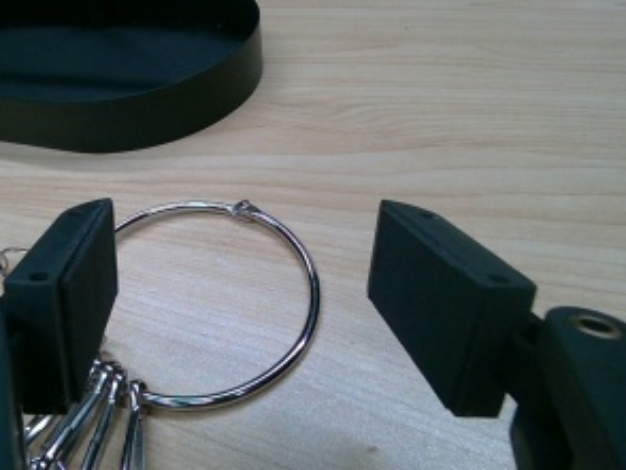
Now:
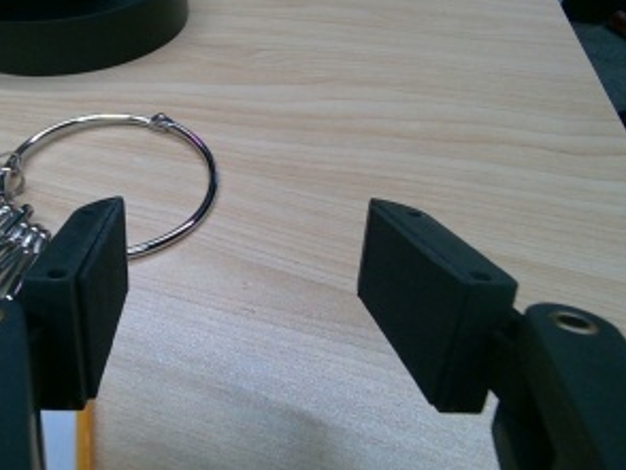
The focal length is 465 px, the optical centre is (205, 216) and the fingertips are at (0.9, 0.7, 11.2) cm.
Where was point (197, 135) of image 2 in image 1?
[289, 227]
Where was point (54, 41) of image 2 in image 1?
[122, 117]
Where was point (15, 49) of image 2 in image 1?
[82, 128]
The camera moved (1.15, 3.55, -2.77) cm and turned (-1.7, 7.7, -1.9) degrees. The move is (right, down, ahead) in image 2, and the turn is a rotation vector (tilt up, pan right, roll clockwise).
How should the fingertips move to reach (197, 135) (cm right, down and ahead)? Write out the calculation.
Same point in image 1: (289, 227)
Lens distortion: small
Corrected for the turn = (289, 227) rotated by (1.7, -7.7, 1.9) degrees = (225, 215)
Parallax in y = 215 - 135 = 80 px
Pixels from centre = 215 - 216 = -1 px
Depth = (focal length × move down - pixels from centre × move ahead) / parallax = (465 × 3.55 - (-1) × (-2.77)) / 80 = (1650.75 - 2.77) / 80 = 1647.98 / 80 = 20.6 cm
Right of the camera = (x - centre x) × depth / focal length = (197 - 205) × 20.6 / 465 = -0.4 cm
Down from the camera = (y - centre y) × depth / focal length = (135 - 216) × 20.6 / 465 = -3.6 cm
Offset = (right, down, depth) - fingertips = (-0.4, -3.6, 20.6) - (0.9, 0.7, 11.2) = (-1.3, -4.3, 9.4) cm
Would the fingertips close on that exact spot? no
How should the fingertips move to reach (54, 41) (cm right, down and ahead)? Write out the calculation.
Same point in image 1: (122, 117)
Lens distortion: small
Corrected for the turn = (122, 117) rotated by (1.7, -7.7, 1.9) degrees = (58, 95)
Parallax in y = 95 - 41 = 54 px
Pixels from centre = 95 - 216 = -121 px
Depth = (focal length × move down - pixels from centre × move ahead) / parallax = (465 × 3.55 - (-121) × (-2.77)) / 54 = (1650.75 - 335.17) / 54 = 1315.58 / 54 = 24.4 cm
Right of the camera = (x - centre x) × depth / focal length = (54 - 205) × 24.4 / 465 = -7.9 cm
Down from the camera = (y - centre y) × depth / focal length = (41 - 216) × 24.4 / 465 = -9.2 cm
Offset = (right, down, depth) - fingertips = (-7.9, -9.2, 24.4) - (0.9, 0.7, 11.2) = (-8.8, -9.9, 13.2) cm
Would the fingertips close on that exact spot? no
